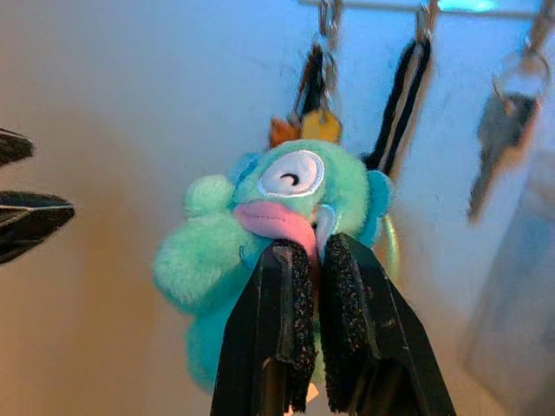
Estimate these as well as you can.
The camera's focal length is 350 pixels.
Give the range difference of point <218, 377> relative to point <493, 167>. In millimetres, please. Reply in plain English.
Approximately -51 mm.
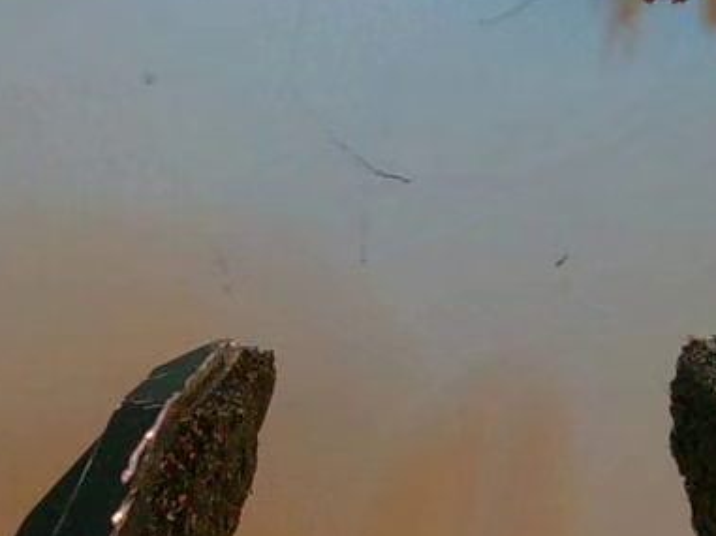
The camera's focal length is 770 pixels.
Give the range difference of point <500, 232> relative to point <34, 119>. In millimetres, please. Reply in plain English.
Approximately 23 mm.
